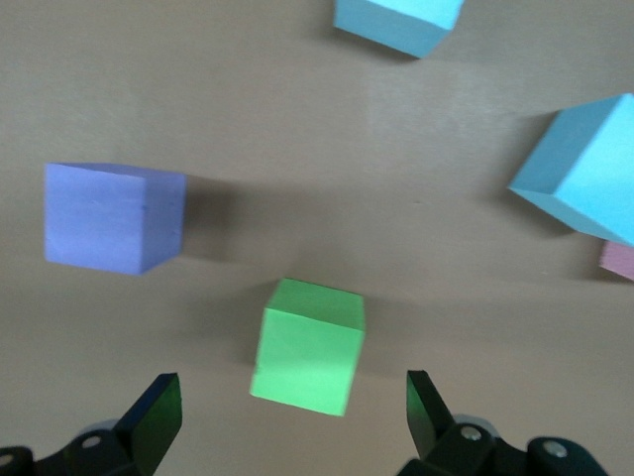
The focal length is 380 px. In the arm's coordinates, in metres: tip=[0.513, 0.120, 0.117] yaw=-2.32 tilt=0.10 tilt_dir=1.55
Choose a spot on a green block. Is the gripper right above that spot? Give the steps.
Green block: at (307, 345)
Going straight down, the gripper lands at: (306, 328)
Offset right in the image ≈ 0.000 m
Offset up in the image ≈ -0.011 m
Image right, in the arm's axes = (cos(yaw), sin(yaw)) = (cos(-2.32), sin(-2.32)) = (-0.681, -0.732)
Image up, in the arm's axes = (-sin(yaw), cos(yaw)) = (0.732, -0.681)
Move = offset right · image right + offset up · image up = 0.000 · (-0.681, -0.732) + (-0.011) · (0.732, -0.681) = (-0.008, 0.007) m
New position = tip + move = (0.513, 0.120) + (-0.008, 0.007) = (0.505, 0.127) m
Length of the move = √((-0.008)² + 0.007²) = 0.011 m
Lined up (within 0.02 m)? 0.011 < 0.02, so yes
